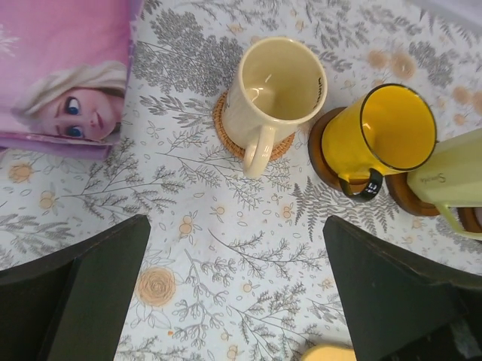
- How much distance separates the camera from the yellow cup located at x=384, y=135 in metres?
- In camera coordinates, the yellow cup located at x=384, y=135 has a depth of 0.351m.
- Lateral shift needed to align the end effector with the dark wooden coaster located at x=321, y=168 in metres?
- The lateral move that lines the hand up with the dark wooden coaster located at x=321, y=168 is 0.098m right.
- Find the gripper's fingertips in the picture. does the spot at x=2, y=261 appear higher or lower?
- In the picture, the spot at x=2, y=261 appears lower than the gripper's fingertips.
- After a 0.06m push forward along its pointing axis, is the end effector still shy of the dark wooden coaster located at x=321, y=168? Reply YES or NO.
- YES
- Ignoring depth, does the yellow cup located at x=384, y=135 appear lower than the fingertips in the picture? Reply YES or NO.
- NO.
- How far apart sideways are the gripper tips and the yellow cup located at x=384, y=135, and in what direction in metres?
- Seen from the wrist camera, the yellow cup located at x=384, y=135 is offset from the fingertips by 0.175m right.
